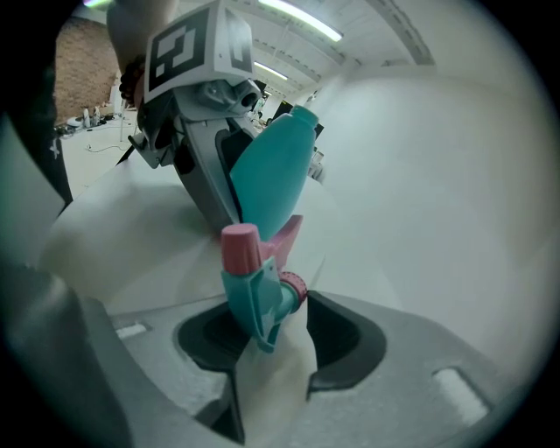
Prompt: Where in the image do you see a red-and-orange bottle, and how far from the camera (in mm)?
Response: There isn't a red-and-orange bottle in this view.

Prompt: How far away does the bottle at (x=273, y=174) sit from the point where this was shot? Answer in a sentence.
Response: The camera is separated from the bottle at (x=273, y=174) by 100 millimeters.

